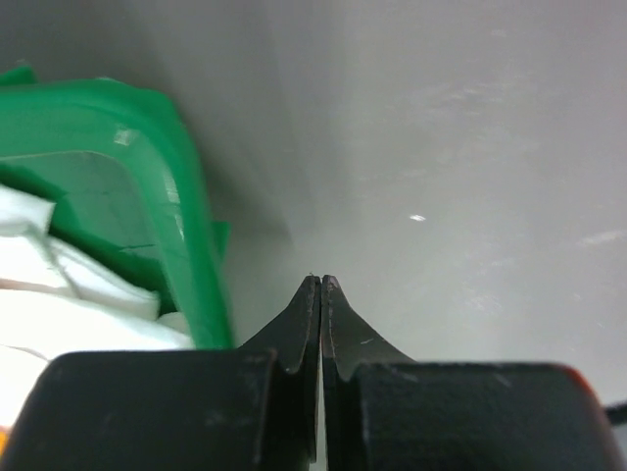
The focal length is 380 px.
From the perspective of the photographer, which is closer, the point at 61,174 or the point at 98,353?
the point at 98,353

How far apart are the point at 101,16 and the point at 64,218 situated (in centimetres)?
7.5

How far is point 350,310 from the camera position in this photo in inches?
4.22

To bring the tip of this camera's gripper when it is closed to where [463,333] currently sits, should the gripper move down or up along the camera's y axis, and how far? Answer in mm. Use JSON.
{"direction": "down", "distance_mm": 38}

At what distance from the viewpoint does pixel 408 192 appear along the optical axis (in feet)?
0.53

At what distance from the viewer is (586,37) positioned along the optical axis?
132 millimetres

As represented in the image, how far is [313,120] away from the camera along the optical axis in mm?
139

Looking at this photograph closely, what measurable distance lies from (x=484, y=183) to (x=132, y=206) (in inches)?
5.65

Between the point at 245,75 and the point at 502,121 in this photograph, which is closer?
the point at 245,75

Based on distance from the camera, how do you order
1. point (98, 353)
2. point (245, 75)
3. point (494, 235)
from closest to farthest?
point (98, 353)
point (245, 75)
point (494, 235)

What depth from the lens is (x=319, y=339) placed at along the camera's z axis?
88mm

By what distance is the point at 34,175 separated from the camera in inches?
5.29

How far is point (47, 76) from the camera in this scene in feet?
0.39

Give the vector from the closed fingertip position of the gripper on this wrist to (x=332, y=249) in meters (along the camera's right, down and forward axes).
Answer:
(0.005, -0.013, 0.025)

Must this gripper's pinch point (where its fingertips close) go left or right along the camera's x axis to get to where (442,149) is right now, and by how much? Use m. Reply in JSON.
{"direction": "right", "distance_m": 0.048}

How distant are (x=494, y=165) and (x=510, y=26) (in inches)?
2.06

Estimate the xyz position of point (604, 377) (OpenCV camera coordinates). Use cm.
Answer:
(20.9, 10.3, 27.6)

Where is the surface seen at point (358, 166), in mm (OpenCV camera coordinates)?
(16, -28, 152)

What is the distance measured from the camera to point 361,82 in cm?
13.3

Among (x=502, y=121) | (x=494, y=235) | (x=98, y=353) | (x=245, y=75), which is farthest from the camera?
(x=494, y=235)

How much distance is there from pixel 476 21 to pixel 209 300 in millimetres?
127

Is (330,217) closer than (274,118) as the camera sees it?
No

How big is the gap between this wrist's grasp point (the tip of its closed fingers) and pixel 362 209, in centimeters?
3.8

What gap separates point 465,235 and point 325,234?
0.219 ft

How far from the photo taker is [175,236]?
4.28 inches

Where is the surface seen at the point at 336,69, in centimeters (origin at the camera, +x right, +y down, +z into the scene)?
(0.6, -5.6, 12.9)
